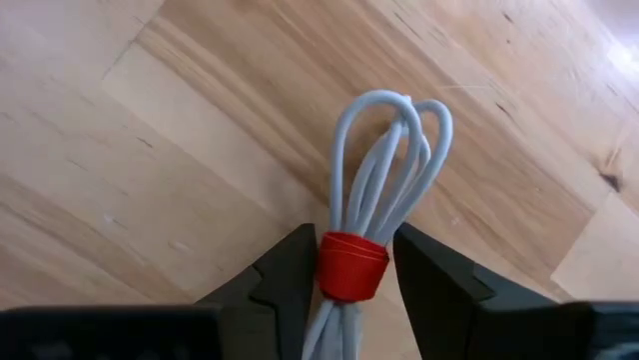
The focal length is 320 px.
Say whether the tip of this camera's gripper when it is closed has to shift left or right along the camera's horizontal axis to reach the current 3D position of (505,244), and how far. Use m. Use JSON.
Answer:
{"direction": "right", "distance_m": 0.053}

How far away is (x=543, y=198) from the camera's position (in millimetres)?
116

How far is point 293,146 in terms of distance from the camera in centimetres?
9.8

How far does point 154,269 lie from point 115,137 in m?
0.039

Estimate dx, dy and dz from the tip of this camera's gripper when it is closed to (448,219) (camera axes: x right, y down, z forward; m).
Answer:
(0.031, -0.005, 0.001)

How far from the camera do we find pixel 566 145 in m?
0.116

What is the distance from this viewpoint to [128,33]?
8.8 centimetres

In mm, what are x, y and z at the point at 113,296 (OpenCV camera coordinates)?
(-61, 34, 92)

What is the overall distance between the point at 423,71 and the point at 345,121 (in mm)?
34

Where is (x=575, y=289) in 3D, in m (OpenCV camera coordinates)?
(0.095, 0.042, 0.122)

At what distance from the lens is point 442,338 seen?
70mm

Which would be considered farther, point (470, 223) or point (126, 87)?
point (470, 223)

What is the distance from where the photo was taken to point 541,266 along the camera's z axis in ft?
0.388

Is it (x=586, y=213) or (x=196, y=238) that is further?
(x=586, y=213)

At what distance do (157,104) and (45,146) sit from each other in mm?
31

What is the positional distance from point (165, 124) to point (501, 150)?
0.355ft

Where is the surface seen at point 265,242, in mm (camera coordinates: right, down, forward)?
(-19, 19, 99)

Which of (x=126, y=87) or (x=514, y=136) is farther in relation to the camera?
(x=514, y=136)

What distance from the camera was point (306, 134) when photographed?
9.9 centimetres

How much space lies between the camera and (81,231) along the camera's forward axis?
90mm

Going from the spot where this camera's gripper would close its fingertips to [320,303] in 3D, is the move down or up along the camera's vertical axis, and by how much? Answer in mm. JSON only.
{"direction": "down", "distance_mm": 21}

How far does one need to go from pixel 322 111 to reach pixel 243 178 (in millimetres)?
31

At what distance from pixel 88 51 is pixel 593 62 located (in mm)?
163

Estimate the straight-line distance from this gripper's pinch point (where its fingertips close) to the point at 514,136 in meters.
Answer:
0.064

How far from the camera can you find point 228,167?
0.095 meters
